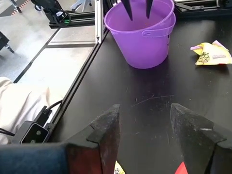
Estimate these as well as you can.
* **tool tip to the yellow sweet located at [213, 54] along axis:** 23.2 cm
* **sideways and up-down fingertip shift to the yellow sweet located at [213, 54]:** right by 16.3 cm, up by 0.4 cm
